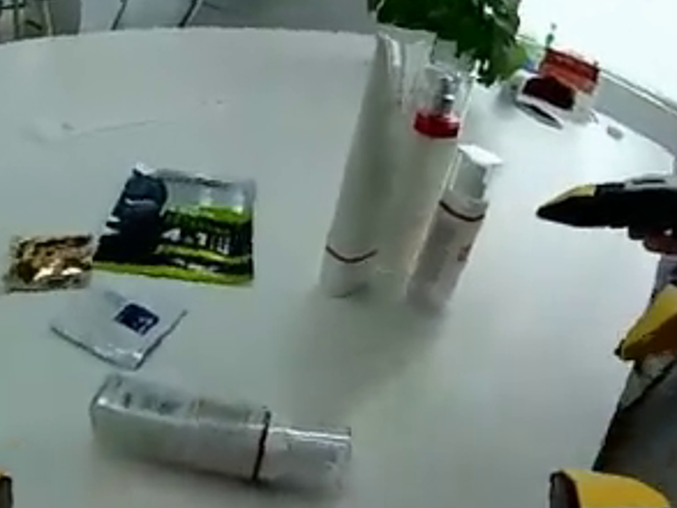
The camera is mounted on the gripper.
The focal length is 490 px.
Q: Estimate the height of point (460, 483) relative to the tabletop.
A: 0.000 meters.
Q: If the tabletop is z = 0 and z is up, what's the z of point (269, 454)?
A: 0.025 meters.
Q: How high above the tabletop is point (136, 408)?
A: 0.030 meters.
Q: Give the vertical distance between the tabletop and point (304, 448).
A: 0.025 meters.
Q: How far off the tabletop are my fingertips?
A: 0.104 meters.
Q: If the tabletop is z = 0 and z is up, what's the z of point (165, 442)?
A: 0.021 meters.
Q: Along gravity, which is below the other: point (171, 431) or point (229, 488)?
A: Point (229, 488).
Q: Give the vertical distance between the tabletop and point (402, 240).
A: 0.035 meters.
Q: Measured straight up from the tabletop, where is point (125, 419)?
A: 0.026 meters.
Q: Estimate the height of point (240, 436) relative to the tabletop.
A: 0.030 meters.
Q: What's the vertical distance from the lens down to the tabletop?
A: 0.216 meters.
